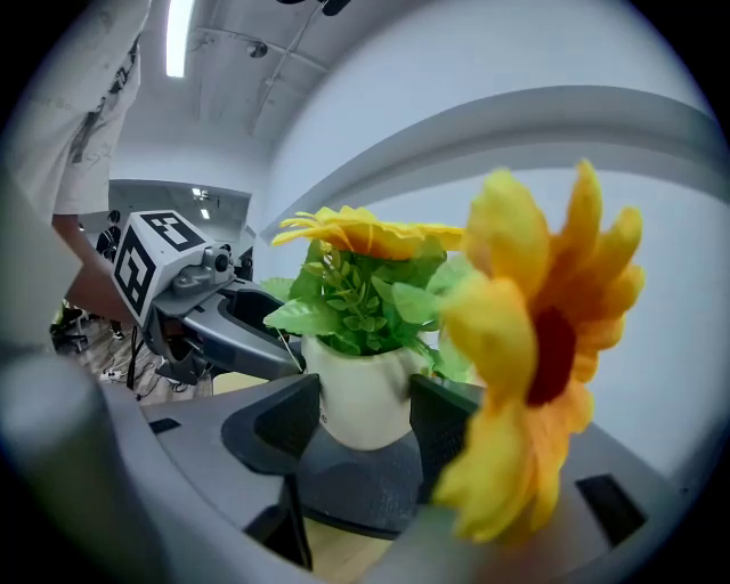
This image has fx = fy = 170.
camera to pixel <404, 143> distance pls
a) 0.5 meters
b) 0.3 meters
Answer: a
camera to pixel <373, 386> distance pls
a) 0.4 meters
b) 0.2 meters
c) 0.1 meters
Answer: c
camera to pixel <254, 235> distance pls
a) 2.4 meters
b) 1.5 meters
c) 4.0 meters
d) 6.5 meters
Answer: a
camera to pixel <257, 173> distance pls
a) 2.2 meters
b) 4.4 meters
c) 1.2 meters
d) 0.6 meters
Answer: a
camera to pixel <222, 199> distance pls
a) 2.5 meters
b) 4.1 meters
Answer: b
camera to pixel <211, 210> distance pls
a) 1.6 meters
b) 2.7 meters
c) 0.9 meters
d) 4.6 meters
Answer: d
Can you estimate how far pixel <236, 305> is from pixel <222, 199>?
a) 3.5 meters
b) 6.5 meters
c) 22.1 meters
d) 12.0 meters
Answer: b
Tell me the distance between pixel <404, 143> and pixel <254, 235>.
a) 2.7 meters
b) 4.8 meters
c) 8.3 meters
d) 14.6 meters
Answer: a
